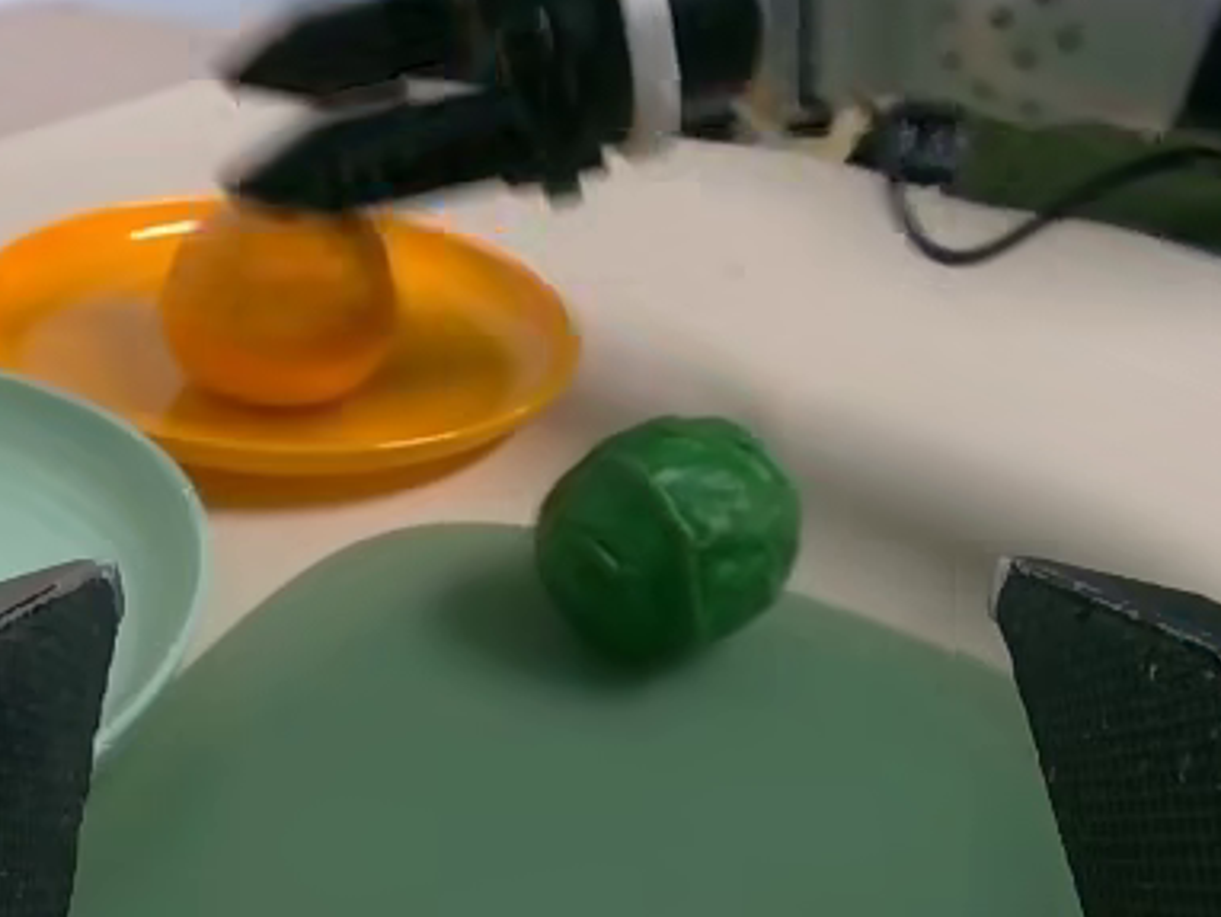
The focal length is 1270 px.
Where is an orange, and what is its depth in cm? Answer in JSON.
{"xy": [282, 305], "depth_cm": 36.0}
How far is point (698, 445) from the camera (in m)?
0.288
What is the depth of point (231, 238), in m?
0.360
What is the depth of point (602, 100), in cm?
32.4
